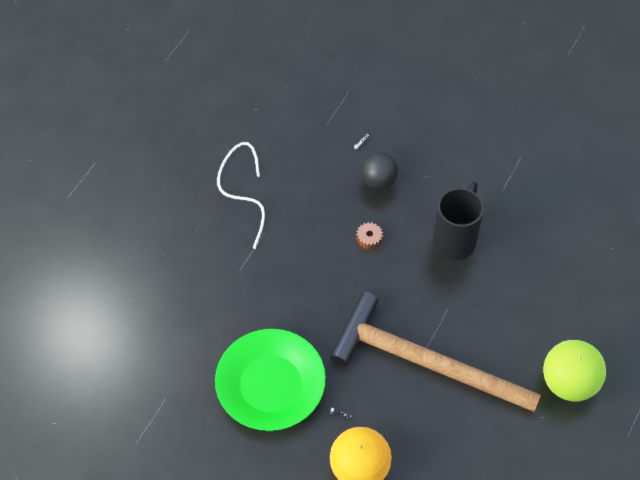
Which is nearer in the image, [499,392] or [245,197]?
[499,392]

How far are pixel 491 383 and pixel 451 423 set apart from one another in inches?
3.05

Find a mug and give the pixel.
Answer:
(461, 213)

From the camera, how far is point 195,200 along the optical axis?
1749 mm

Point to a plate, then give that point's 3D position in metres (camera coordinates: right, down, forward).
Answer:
[270,379], at (-0.069, 0.195, 1.591)

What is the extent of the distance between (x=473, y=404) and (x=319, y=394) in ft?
0.701

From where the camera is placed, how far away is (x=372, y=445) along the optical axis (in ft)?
4.818

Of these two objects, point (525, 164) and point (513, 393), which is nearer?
point (513, 393)

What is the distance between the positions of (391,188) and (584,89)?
37.3 centimetres

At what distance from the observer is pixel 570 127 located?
5.953 ft

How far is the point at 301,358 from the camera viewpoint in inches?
62.98

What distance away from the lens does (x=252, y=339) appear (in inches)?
63.31

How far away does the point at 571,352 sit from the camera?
1.530 m

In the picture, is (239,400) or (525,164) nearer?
(239,400)

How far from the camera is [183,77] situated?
1.873 metres

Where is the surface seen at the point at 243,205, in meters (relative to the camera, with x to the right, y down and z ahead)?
(-0.117, -0.053, 1.744)

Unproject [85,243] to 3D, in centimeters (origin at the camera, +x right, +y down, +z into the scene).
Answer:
(-35.2, 0.5, 171.2)

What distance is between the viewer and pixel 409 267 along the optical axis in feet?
5.531

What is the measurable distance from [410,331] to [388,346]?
0.170 ft
